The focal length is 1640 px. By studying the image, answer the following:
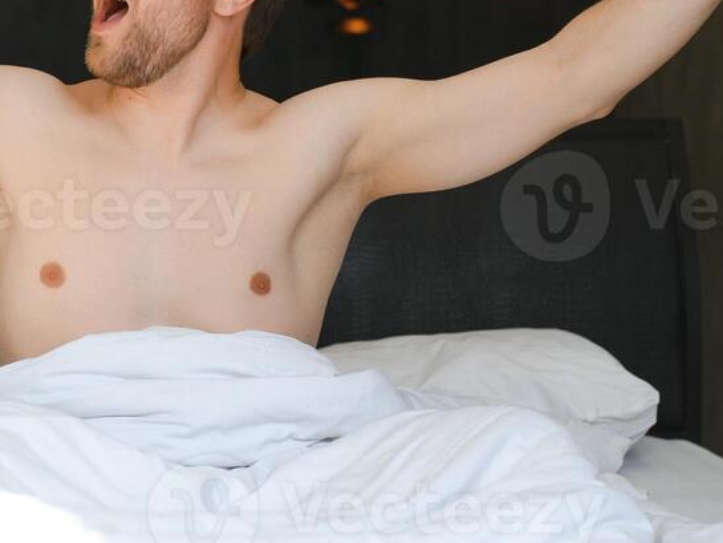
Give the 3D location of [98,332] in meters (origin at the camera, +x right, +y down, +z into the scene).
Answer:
(-0.27, 0.06, 1.70)

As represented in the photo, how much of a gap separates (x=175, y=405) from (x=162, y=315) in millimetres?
300

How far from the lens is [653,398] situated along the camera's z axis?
2.27 meters

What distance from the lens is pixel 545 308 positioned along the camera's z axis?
2.73m

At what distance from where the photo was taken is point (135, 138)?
6.03ft

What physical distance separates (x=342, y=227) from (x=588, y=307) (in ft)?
3.07

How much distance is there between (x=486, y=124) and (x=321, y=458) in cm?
53

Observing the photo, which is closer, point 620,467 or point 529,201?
point 620,467

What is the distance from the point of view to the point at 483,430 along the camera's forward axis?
1344 mm

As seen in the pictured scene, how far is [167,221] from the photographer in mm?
1784

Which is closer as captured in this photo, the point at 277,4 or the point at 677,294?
the point at 277,4

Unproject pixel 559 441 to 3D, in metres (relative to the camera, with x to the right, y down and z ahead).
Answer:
(0.16, 0.14, 1.33)

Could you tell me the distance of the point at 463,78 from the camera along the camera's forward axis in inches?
70.9

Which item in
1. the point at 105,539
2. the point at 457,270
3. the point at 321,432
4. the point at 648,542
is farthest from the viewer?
the point at 457,270

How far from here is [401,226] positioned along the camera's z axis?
2.72 metres

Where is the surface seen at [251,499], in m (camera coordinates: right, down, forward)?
(-0.09, 0.19, 1.33)

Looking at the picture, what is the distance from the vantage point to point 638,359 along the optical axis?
2.73 meters

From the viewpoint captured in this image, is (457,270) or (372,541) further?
(457,270)

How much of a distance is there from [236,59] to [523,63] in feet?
1.20

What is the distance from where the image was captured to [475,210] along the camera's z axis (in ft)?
9.01

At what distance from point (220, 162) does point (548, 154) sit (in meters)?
1.09

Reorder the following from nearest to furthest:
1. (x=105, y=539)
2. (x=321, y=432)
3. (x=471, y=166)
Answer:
1. (x=105, y=539)
2. (x=321, y=432)
3. (x=471, y=166)

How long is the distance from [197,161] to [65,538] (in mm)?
841
